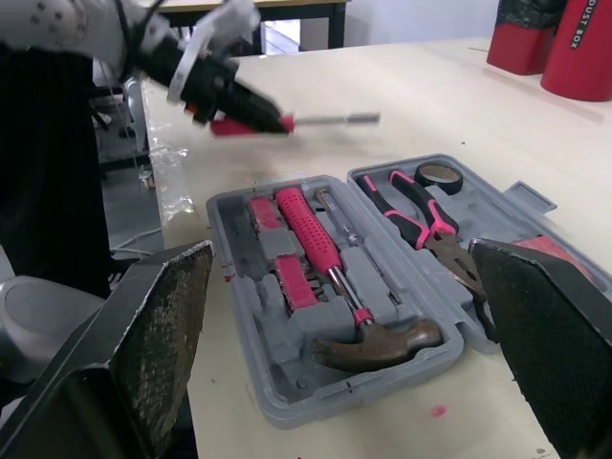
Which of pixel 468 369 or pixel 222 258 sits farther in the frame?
pixel 222 258

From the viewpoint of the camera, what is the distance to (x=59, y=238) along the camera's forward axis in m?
0.806

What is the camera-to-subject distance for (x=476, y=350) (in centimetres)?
22.8

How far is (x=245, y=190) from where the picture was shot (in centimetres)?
31.6

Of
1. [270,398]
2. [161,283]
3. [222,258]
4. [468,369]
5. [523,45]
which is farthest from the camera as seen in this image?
[523,45]

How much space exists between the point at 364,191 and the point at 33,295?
30.7 centimetres

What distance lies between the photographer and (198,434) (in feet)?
0.623

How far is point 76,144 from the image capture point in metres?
0.791

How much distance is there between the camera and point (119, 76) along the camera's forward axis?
336 mm

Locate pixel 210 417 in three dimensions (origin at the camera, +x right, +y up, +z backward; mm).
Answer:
(-51, -99, -198)

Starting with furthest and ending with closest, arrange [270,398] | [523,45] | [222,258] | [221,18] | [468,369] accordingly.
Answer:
[523,45] > [221,18] > [222,258] > [468,369] > [270,398]

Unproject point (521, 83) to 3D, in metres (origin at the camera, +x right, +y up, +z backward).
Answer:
(0.369, 0.252, -0.631)

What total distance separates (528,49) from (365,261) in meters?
0.597

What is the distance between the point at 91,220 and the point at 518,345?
3.137 ft

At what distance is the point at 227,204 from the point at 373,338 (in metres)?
0.165

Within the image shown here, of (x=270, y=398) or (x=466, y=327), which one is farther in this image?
(x=466, y=327)

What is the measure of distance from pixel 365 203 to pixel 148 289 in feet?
0.849

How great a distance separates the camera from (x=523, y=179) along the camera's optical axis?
15.30 inches

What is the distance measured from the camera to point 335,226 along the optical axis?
30.1 centimetres

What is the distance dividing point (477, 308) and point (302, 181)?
0.571ft

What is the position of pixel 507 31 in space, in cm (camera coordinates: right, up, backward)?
(35.5, 35.2, -64.9)

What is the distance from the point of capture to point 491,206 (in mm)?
322

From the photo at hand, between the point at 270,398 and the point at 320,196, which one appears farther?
the point at 320,196
